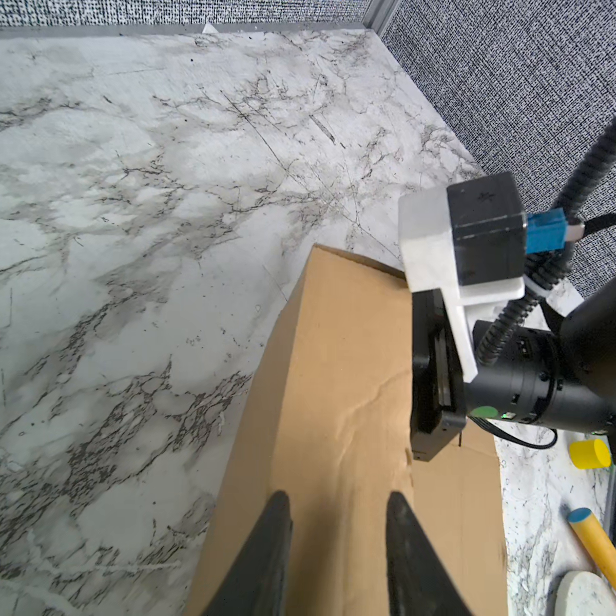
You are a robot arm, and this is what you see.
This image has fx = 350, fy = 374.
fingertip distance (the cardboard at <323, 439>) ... 0.021m
